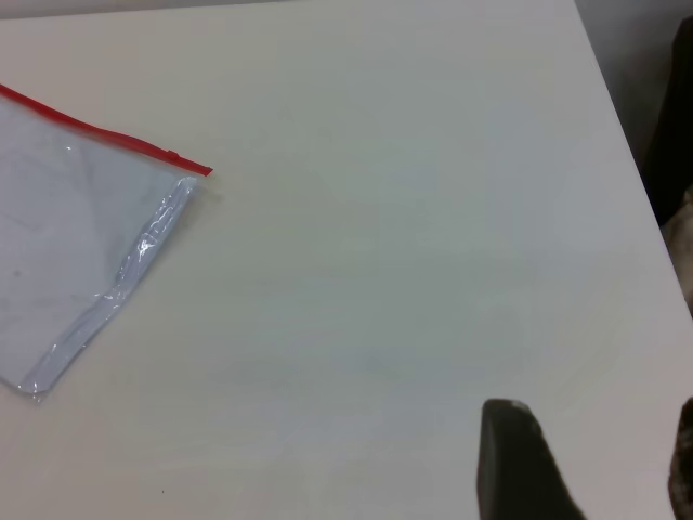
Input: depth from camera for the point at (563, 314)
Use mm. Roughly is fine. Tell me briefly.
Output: 523 mm.
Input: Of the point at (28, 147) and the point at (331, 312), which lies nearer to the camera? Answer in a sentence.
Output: It looks like the point at (331, 312) is nearer.
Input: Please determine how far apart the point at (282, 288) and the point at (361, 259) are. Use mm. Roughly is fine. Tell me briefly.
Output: 71 mm or so.
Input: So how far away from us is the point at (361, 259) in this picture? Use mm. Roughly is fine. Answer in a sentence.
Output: It's 558 mm away.
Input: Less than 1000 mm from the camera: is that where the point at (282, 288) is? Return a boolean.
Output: True
